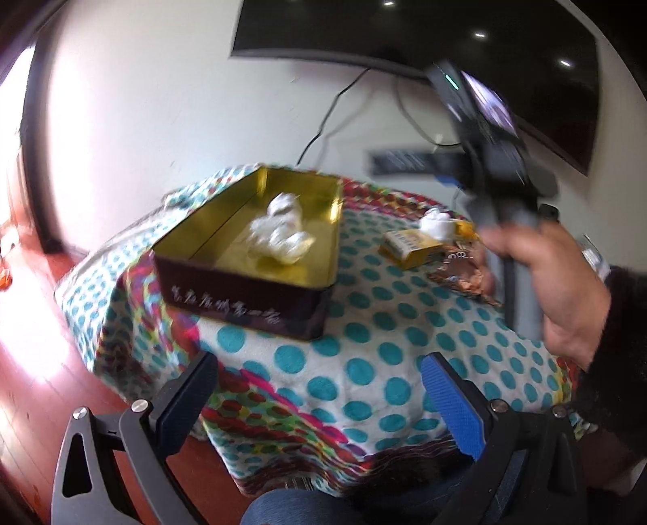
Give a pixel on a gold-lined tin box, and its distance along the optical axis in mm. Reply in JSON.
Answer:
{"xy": [246, 286], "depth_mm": 170}

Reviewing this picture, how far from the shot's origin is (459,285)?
0.269 meters

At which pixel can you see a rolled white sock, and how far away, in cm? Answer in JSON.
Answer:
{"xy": [285, 208], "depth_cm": 29.0}

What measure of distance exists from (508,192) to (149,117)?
91.7 centimetres

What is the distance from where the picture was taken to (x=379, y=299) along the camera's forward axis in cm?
25.9

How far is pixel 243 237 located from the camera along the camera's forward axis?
12.31 inches

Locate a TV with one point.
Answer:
(404, 36)

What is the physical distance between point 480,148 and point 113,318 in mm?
427

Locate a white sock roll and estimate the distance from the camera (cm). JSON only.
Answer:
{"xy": [437, 222], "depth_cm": 35.8}

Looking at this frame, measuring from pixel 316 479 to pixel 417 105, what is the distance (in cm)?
87.6

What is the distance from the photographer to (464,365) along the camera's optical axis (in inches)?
7.78

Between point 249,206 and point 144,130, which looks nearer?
point 249,206

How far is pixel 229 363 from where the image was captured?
0.189 m

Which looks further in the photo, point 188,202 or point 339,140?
point 188,202

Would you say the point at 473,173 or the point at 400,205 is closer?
the point at 473,173

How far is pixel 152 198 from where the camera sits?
0.705m

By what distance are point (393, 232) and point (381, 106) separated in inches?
14.53

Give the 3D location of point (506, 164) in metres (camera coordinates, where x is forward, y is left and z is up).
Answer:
(0.107, -0.113, 0.069)

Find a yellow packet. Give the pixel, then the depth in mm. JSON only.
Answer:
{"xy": [411, 244], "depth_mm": 315}

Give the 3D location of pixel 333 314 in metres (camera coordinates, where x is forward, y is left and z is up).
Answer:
(0.229, -0.013, -0.034)

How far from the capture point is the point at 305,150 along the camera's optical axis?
1.848ft

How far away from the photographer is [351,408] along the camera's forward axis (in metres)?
0.177
